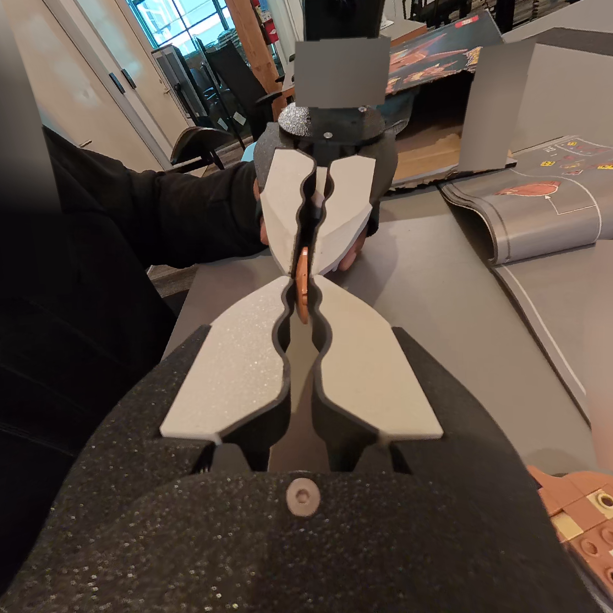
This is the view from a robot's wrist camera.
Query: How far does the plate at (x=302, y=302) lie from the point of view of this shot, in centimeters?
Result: 13.5 centimeters, roughly.
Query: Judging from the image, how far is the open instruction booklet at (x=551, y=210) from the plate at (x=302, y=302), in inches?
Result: Approximately 7.2 inches.
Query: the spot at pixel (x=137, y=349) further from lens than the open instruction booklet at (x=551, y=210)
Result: Yes
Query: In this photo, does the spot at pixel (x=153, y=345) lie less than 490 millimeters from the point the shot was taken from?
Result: Yes
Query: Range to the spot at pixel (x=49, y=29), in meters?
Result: Depth: 2.039 meters.
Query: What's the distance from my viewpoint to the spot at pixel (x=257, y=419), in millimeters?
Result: The spot at pixel (x=257, y=419) sits about 67 millimeters away.
